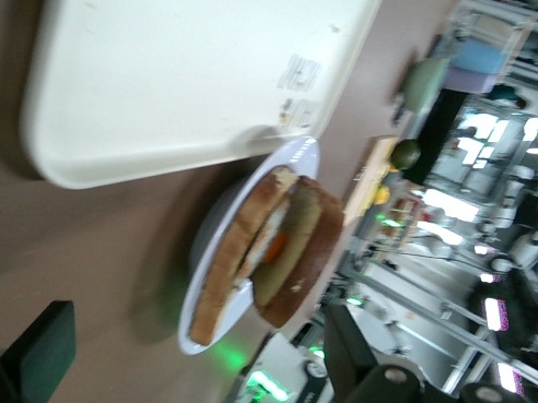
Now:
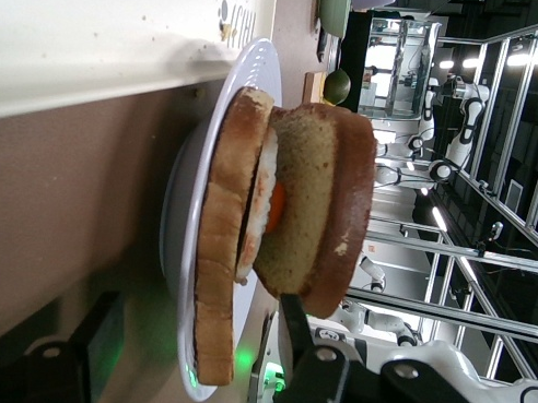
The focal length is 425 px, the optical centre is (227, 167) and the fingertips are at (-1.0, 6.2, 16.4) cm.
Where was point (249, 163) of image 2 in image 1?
[259, 218]
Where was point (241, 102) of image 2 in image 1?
[269, 178]
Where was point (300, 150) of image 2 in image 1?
[302, 217]
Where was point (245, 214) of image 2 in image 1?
[249, 247]
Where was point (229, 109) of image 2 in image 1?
[260, 181]
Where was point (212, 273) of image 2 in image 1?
[217, 275]
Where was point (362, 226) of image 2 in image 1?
[312, 280]
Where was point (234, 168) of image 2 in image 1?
[249, 218]
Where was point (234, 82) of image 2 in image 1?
[271, 161]
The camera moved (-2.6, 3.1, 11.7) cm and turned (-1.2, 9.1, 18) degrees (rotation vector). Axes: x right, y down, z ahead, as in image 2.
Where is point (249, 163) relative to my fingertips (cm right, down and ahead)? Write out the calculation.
Same point in image 1: (259, 218)
Lens distortion: small
Corrected for the turn = (259, 218) rotated by (1.2, -9.1, -18) degrees = (205, 207)
Shift in x = 205 - 249 = -44 px
Pixels from centre = 205 - 227 = -22 px
Depth = (focal length × move right - pixels from centre × move ahead) / shift = (425 × (-2.6) - (-22) × 11.7) / (-44) = (-1105 - (-257.4)) / (-44) = -847.6 / (-44) = 19.3 cm
Right of the camera = (x - centre x) × depth / focal length = (249 - 227) × 19.3 / 425 = 1.0 cm
Down from the camera = (y - centre y) × depth / focal length = (163 - 167) × 19.3 / 425 = -0.2 cm
Offset = (right, down, depth) - fingertips = (1.0, -0.2, 19.3) - (-1.0, 6.2, 16.4) = (2.0, -6.4, 2.9) cm
Is that point where the fingertips would close? no
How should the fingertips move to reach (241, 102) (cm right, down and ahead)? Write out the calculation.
Same point in image 1: (269, 178)
Lens distortion: small
Corrected for the turn = (269, 178) rotated by (1.2, -9.1, -18) degrees = (202, 166)
Shift in y = 166 - 102 = 64 px
Pixels from centre = 166 - 167 = -1 px
Depth = (focal length × move down - pixels from centre × move ahead) / shift = (425 × 3.1 - (-1) × 11.7) / 64 = (1317.5 - (-11.7)) / 64 = 1329.2 / 64 = 20.8 cm
Right of the camera = (x - centre x) × depth / focal length = (241 - 227) × 20.8 / 425 = 0.7 cm
Down from the camera = (y - centre y) × depth / focal length = (102 - 167) × 20.8 / 425 = -3.2 cm
Offset = (right, down, depth) - fingertips = (0.7, -3.2, 20.8) - (-1.0, 6.2, 16.4) = (1.7, -9.4, 4.4) cm
Is that point where the fingertips would close? no
